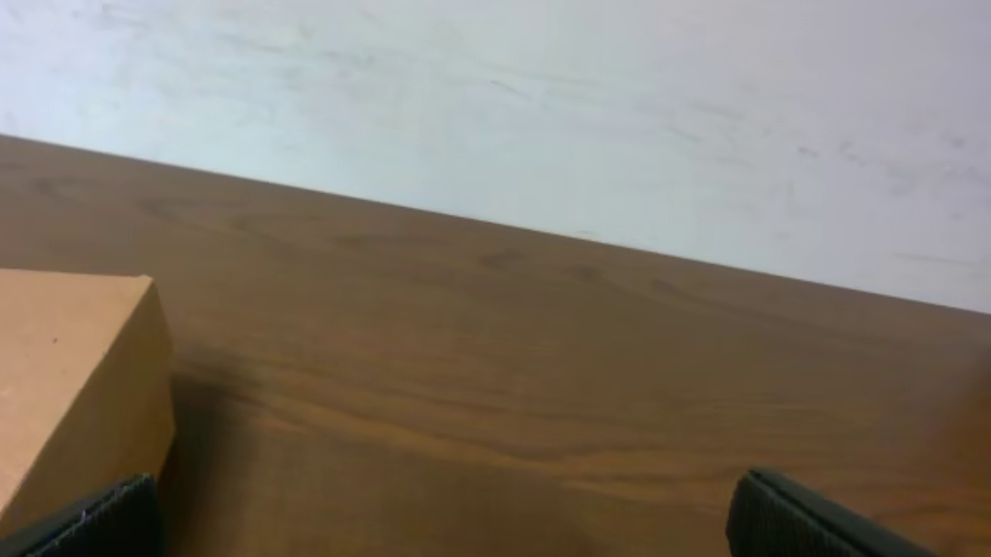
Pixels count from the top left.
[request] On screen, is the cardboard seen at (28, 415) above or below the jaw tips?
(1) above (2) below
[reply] 1
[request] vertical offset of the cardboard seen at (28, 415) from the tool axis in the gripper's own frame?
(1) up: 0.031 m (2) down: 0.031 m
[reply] 2
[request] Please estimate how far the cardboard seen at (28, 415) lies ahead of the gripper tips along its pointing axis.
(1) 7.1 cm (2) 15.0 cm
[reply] 1
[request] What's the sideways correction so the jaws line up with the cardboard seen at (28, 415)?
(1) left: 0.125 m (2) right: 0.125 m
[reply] 1
